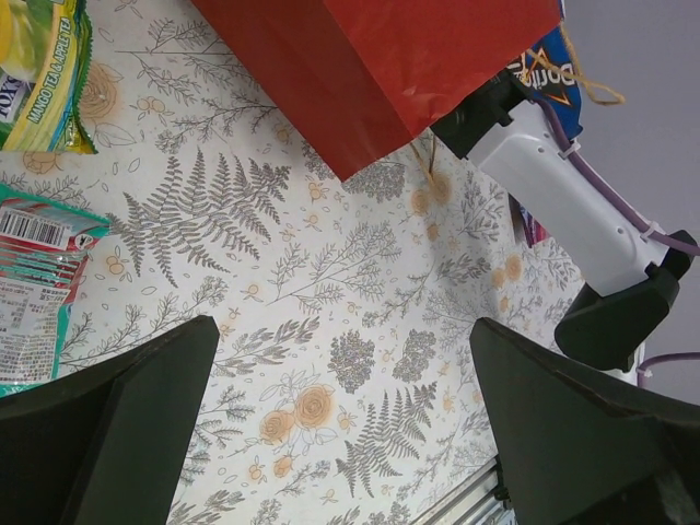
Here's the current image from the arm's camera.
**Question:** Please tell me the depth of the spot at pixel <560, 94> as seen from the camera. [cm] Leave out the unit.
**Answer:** 63.5

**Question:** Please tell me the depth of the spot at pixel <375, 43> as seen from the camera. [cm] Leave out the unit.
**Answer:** 24.5

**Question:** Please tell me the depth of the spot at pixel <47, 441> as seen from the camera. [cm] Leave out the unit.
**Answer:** 6.6

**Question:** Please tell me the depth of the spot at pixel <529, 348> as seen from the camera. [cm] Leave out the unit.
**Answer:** 10.9

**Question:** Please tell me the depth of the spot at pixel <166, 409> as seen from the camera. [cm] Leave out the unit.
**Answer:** 10.9

